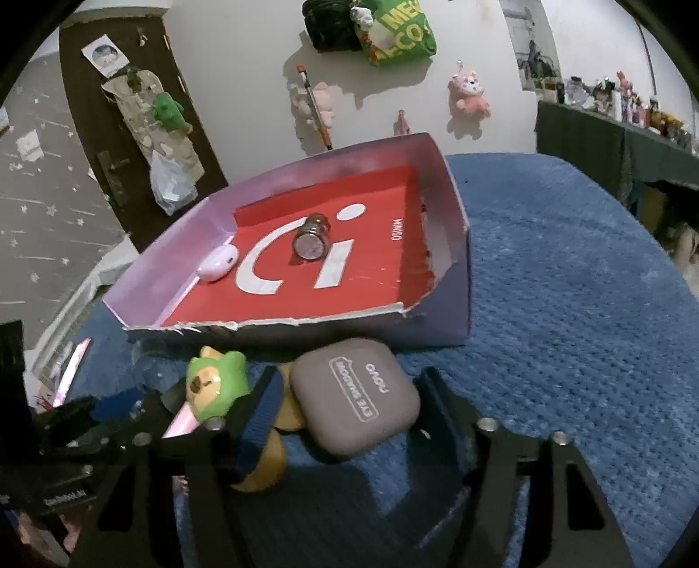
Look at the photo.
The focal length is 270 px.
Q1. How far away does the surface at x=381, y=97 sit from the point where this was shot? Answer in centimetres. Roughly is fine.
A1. 102 cm

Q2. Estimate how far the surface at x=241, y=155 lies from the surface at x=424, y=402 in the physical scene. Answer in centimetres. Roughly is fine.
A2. 163 cm

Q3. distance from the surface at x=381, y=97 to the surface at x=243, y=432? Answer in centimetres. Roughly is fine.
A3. 143 cm

